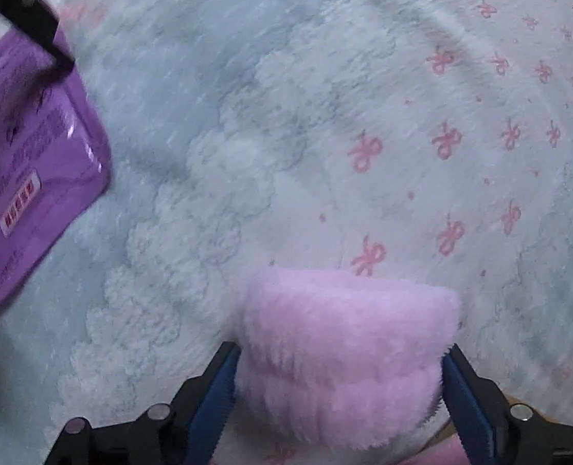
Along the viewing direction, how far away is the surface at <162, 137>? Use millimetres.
107 mm
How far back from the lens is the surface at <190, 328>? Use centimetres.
10.8 cm
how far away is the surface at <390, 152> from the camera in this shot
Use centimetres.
11.1 cm
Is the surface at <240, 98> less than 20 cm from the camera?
Yes
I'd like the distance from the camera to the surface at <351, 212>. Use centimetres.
11.1 cm
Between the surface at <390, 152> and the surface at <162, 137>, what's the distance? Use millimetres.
84 mm
